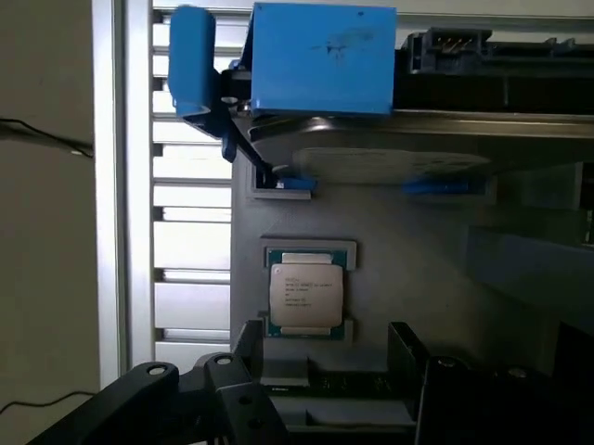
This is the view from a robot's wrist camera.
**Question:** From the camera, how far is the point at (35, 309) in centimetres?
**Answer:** 108.4cm

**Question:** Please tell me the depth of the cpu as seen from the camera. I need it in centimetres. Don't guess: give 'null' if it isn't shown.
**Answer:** 20.7cm

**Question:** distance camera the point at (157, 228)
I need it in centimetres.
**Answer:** 22.6cm

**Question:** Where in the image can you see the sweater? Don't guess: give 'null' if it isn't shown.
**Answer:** null

